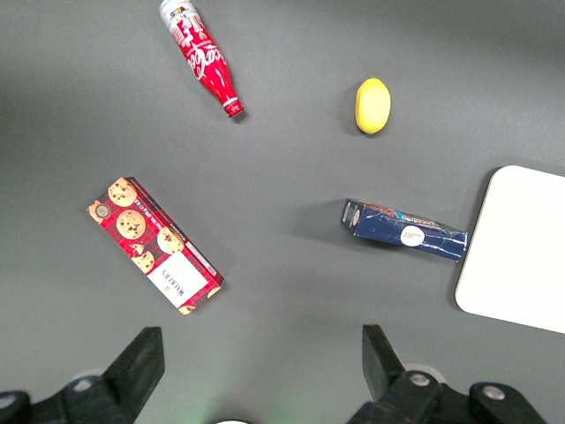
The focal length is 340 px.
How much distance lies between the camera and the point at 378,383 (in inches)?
4.76

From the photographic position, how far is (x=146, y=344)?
13.2cm

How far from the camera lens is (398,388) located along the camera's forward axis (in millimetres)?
100

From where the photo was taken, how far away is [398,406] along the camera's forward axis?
0.087 m

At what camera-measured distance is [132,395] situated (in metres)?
0.120

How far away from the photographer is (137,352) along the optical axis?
126 mm

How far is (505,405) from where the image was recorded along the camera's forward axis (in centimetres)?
9.0

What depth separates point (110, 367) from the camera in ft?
0.383

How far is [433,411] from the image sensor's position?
0.306 ft
